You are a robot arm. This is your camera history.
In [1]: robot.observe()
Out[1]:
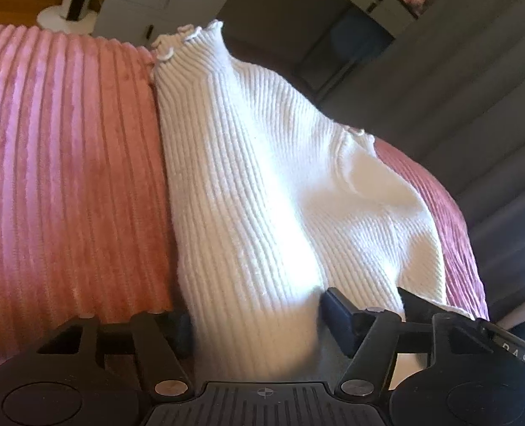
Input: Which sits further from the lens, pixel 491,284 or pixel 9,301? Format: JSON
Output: {"result": "pixel 491,284"}
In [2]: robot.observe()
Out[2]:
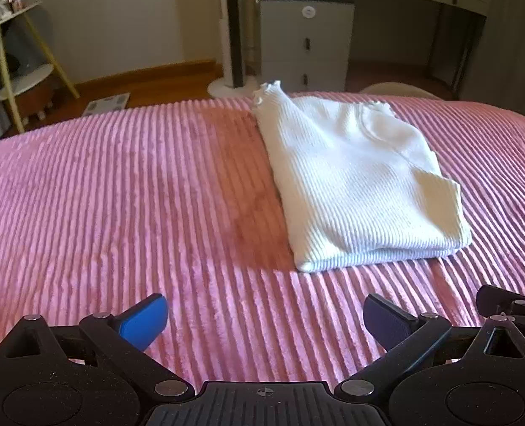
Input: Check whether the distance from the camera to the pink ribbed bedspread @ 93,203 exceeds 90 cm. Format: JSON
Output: {"result": false}
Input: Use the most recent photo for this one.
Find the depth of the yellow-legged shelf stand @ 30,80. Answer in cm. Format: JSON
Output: {"result_cm": 129.5}
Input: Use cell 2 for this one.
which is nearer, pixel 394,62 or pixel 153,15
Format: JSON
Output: {"result": "pixel 153,15"}
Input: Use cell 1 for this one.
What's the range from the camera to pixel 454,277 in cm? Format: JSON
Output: {"result_cm": 32.8}
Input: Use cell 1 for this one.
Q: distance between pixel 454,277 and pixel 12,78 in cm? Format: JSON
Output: {"result_cm": 46.3}
